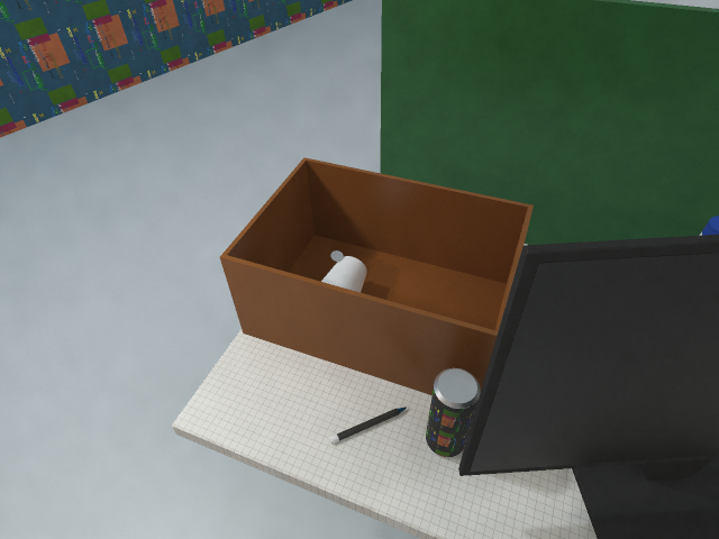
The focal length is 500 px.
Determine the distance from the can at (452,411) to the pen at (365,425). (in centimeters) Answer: 15.5 centimetres
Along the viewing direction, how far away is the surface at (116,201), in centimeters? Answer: 207.9 centimetres
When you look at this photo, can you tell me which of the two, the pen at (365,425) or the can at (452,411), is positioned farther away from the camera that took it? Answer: The pen
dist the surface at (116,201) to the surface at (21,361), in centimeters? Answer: 79.4 centimetres
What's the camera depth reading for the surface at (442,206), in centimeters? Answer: 79.4 centimetres
